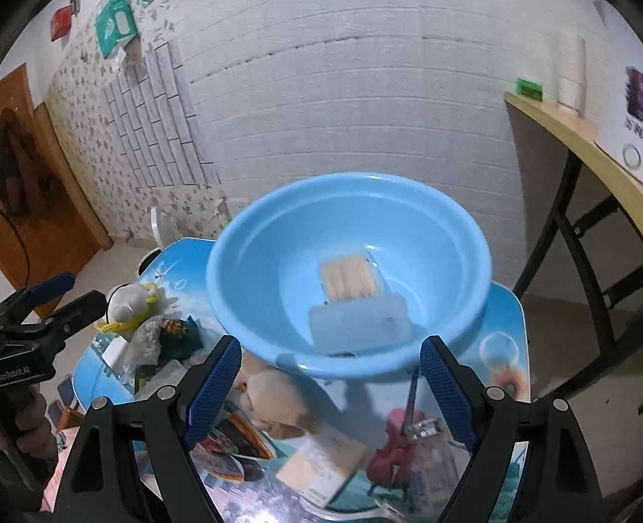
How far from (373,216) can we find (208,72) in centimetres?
69.8

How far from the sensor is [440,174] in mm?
601

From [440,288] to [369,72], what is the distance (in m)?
0.523

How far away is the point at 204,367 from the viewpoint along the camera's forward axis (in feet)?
0.267

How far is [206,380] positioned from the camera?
0.247ft

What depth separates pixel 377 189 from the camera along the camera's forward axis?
0.306 meters

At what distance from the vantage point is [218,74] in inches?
22.52

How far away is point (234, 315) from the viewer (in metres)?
0.177

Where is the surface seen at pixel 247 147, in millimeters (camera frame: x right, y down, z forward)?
(-233, -358, 738)

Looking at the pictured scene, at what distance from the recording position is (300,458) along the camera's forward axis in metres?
0.155

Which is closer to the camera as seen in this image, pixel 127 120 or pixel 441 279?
pixel 441 279

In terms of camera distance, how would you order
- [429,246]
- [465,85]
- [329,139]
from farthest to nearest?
[329,139]
[465,85]
[429,246]

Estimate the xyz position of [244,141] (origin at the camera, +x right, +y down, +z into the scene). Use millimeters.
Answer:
(-239, -373, 726)

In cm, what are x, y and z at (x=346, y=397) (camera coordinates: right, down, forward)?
(2.2, 12.2, 21.1)

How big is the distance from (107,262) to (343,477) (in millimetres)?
2176

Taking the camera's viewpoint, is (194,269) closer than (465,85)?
Yes

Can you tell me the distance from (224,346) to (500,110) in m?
0.671

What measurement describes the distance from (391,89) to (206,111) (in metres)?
0.566

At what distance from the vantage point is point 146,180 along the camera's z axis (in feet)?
3.335

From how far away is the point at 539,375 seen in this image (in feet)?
1.912

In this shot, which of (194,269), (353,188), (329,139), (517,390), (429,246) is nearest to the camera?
(517,390)

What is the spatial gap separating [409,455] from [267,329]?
16.7cm

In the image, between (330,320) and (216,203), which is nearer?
(330,320)
